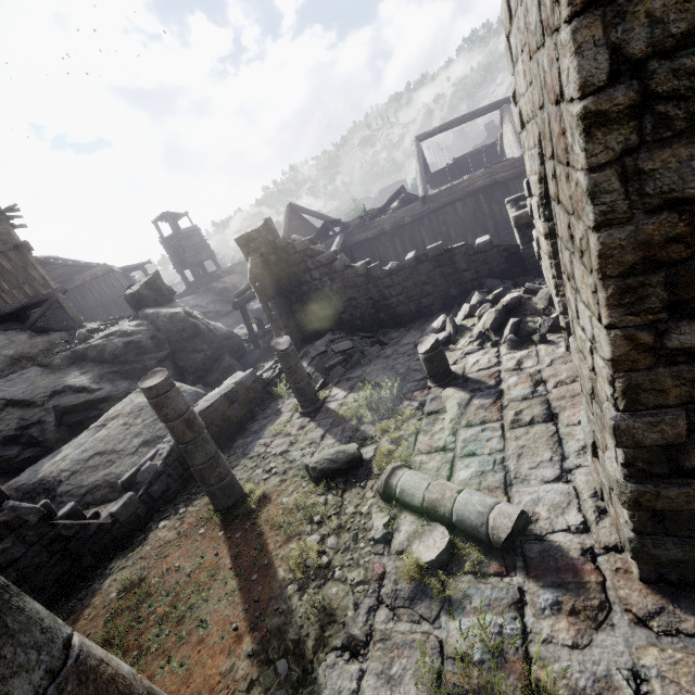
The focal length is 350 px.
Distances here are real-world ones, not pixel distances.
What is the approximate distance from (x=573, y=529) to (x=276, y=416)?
812 centimetres

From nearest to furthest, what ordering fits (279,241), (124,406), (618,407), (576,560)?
1. (618,407)
2. (576,560)
3. (124,406)
4. (279,241)

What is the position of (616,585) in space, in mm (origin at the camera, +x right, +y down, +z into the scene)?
(2722, 2414, 3520)

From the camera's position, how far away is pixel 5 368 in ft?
54.8

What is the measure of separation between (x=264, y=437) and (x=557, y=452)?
717 centimetres

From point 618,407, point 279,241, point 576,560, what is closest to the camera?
point 618,407

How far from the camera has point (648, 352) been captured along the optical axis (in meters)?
2.37

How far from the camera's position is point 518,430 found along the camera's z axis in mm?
5852

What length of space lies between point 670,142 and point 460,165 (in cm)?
2424

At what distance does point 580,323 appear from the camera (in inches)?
122

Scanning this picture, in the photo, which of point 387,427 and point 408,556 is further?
point 387,427

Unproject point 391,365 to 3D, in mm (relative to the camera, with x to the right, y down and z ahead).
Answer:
(1343, 547, 10609)

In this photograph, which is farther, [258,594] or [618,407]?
[258,594]

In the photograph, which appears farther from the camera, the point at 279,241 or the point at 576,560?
the point at 279,241

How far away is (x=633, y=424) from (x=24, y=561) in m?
8.94

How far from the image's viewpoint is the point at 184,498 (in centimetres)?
813

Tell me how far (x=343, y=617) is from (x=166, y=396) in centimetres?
435

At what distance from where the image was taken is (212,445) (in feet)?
21.7

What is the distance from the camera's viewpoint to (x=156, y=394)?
19.6 ft

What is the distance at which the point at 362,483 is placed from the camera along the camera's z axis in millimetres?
6348

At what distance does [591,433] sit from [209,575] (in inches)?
234

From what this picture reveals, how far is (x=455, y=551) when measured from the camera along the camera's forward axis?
4.39 m

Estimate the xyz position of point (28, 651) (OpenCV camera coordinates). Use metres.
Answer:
(-1.34, 1.28, 1.46)
